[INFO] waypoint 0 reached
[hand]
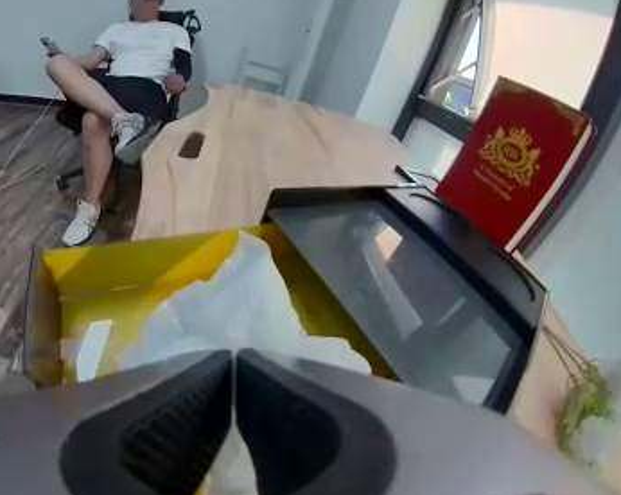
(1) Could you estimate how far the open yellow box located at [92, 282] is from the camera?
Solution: 14.3cm
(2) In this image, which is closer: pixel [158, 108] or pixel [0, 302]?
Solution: pixel [0, 302]
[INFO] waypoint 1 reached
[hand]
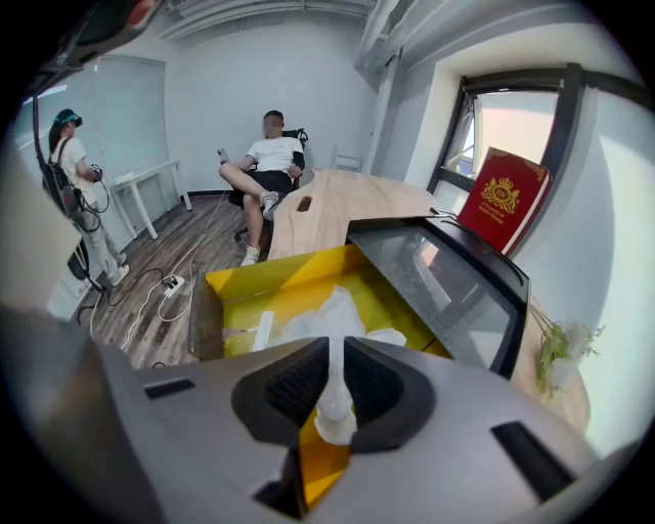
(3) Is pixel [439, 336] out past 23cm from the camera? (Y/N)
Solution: N
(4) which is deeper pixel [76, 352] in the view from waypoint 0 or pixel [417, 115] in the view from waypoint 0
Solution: pixel [417, 115] in the view from waypoint 0
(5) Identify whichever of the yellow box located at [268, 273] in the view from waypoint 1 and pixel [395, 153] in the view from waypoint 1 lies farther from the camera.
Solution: pixel [395, 153] in the view from waypoint 1
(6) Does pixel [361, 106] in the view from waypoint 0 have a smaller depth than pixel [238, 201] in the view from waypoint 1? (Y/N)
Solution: N
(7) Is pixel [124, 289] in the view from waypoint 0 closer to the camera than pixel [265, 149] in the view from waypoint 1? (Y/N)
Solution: Y
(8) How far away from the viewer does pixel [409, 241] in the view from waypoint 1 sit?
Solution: 19.1cm
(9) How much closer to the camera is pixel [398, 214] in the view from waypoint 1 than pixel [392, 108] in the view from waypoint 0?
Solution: 94.1cm
